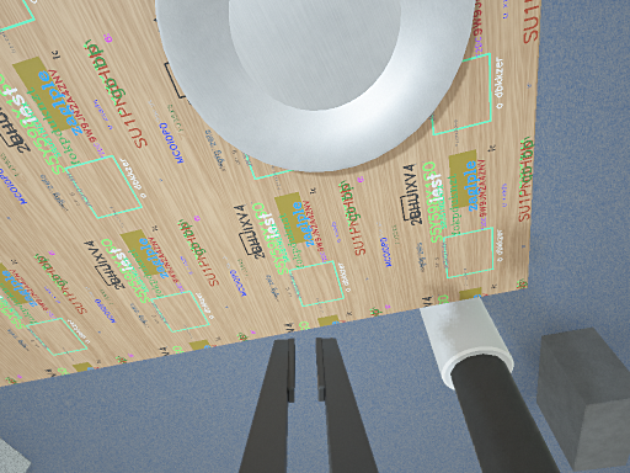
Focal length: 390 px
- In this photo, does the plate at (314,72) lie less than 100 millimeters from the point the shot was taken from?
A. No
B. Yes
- A
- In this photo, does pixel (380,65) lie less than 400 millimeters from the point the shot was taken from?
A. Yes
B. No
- A
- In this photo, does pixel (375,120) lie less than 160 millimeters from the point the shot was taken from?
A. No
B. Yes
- A
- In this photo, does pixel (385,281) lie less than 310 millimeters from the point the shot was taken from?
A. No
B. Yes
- A
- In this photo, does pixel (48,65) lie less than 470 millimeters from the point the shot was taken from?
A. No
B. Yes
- B
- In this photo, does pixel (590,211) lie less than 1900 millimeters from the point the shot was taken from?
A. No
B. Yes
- B
